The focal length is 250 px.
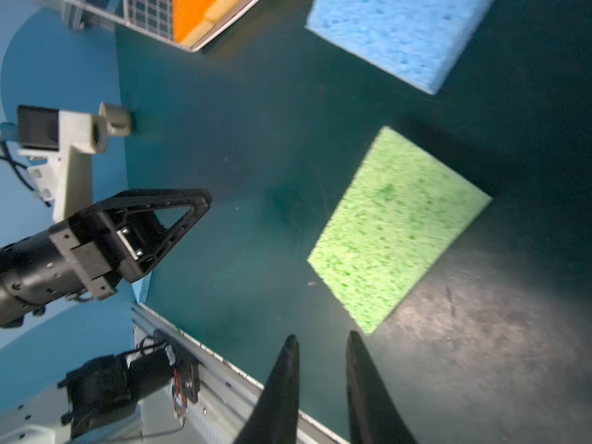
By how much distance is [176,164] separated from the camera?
44.4cm

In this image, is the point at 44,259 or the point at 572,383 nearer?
the point at 572,383

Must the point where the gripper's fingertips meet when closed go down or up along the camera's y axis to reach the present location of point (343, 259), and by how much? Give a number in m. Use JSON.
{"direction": "up", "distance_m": 0.019}

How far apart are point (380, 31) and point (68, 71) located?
81.6 centimetres

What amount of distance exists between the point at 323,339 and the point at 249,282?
4.65 inches

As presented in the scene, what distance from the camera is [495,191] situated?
0.13 meters

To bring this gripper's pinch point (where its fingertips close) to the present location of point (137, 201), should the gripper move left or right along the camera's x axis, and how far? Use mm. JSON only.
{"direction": "left", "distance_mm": 140}

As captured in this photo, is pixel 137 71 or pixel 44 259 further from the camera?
pixel 137 71

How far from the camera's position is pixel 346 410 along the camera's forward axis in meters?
0.22

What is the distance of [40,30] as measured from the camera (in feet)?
2.01

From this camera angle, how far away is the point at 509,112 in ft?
0.39

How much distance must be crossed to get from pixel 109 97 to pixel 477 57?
84.6 centimetres

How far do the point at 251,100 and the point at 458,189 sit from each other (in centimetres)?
23.4

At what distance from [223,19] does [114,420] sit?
1.839ft

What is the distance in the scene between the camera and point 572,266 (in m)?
0.11

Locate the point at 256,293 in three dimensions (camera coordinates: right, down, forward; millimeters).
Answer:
(-45, 78, 306)

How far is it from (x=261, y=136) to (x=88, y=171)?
153 mm

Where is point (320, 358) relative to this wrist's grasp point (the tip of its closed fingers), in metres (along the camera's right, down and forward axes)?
(0.017, 0.074, 0.142)

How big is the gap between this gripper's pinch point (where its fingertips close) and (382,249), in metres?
0.09

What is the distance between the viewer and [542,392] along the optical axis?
125 mm

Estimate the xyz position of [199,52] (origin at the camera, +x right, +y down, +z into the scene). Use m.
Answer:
(-0.135, -0.226, 0.353)

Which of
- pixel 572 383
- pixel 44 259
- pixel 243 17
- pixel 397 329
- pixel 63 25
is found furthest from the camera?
pixel 63 25

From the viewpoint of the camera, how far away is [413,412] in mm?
179

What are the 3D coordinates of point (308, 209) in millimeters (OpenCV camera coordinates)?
(12, -11, 232)

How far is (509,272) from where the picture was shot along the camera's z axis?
0.13 meters

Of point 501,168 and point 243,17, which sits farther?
point 243,17

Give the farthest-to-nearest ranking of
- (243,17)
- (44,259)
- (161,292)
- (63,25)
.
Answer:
1. (63,25)
2. (161,292)
3. (243,17)
4. (44,259)
